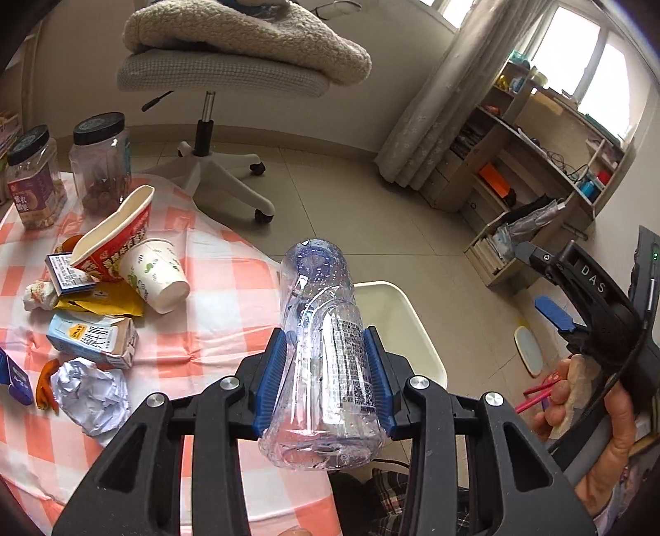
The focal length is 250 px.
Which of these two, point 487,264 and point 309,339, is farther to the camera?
point 487,264

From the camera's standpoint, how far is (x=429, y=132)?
108.9cm

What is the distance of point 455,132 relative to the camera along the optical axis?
1109 millimetres

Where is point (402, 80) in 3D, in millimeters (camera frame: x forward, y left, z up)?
(1056, -431, 1066)

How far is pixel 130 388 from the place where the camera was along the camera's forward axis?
0.196 m

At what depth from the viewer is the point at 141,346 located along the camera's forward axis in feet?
0.751

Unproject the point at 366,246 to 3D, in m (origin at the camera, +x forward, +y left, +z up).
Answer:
(0.942, -0.158, 0.099)

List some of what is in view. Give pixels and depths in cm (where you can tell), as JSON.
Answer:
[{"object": "red noodle bowl", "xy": [111, 235], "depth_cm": 20.5}, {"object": "milk carton", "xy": [91, 338]}, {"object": "paper cup", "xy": [155, 274], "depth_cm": 23.9}, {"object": "cream bin", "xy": [417, 326], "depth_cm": 40.8}, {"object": "checked table", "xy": [231, 297], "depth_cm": 31.8}, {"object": "yellow wrapper", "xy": [103, 299]}]

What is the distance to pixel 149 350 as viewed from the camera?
0.758 ft

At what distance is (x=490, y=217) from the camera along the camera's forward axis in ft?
4.666

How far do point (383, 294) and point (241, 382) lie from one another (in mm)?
391

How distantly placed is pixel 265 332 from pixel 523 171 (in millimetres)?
1600

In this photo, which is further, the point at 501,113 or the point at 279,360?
the point at 501,113

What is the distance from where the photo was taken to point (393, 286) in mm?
438

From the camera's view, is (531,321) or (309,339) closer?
(309,339)

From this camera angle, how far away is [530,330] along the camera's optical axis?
1075 millimetres

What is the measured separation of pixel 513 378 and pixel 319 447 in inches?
45.04

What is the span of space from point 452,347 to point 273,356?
866 millimetres
